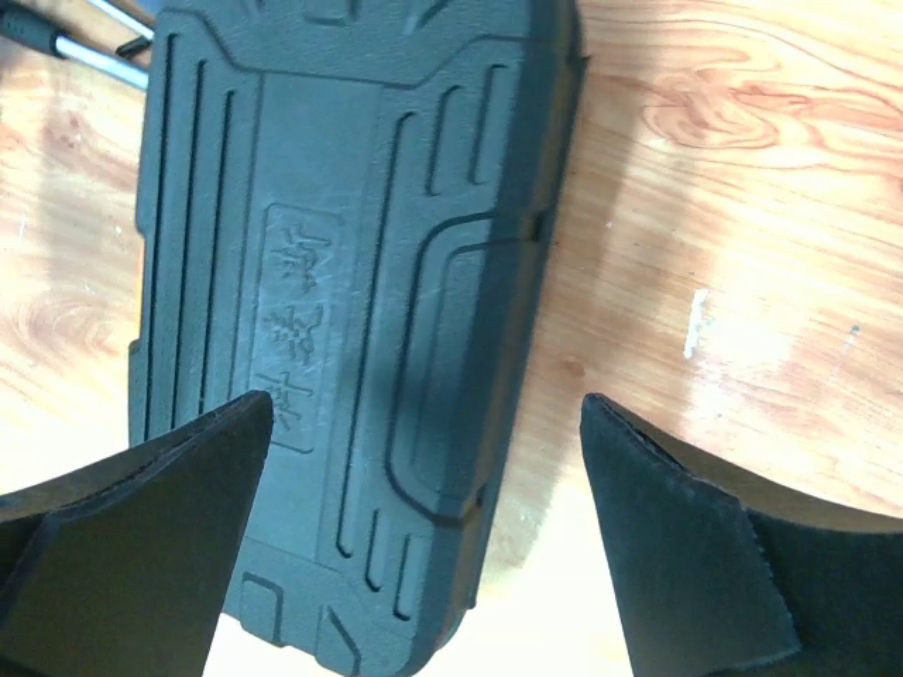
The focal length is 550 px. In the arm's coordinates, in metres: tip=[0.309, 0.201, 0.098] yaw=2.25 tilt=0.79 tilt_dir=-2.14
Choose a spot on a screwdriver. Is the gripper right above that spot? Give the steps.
Screwdriver: pixel (26, 27)
Spot straight below the gripper: (442, 393)
Error right in the image ≈ -0.223 m
Error up in the image ≈ 0.149 m
Image right, in the arm's axes = (cos(yaw), sin(yaw)) = (cos(2.25), sin(2.25)) = (-0.628, 0.778)
Image up, in the arm's axes = (-sin(yaw), cos(yaw)) = (-0.778, -0.628)
Move = error right * image right + error up * image up = -0.223 * (-0.628, 0.778) + 0.149 * (-0.778, -0.628) = (0.024, -0.267) m
Target = tip + move = (0.309, 0.201) + (0.024, -0.267) = (0.333, -0.066) m
Distance to move = sqrt(0.024^2 + (-0.267)^2) = 0.268 m
Lined up (within 0.02 m)? 0.268 >= 0.02, so no
